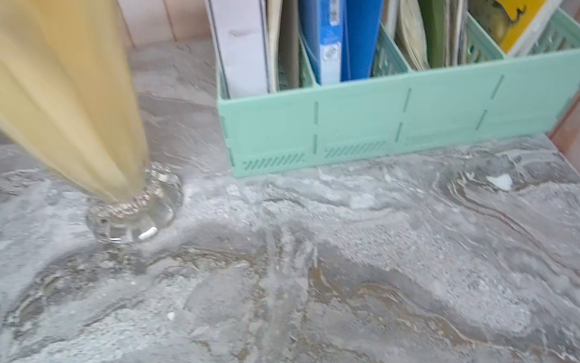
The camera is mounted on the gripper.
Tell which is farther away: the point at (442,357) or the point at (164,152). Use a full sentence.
Measured from the camera, the farther of the point at (442,357) and the point at (164,152) is the point at (164,152).
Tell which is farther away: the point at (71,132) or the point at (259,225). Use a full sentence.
Measured from the camera, the farther of the point at (71,132) and the point at (259,225) is the point at (259,225).
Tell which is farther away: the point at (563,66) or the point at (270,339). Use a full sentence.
Measured from the camera, the farther of the point at (563,66) and the point at (270,339) is the point at (563,66).
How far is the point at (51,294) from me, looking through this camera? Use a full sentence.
Measured from the camera, the point at (51,294) is 29.5 centimeters away.
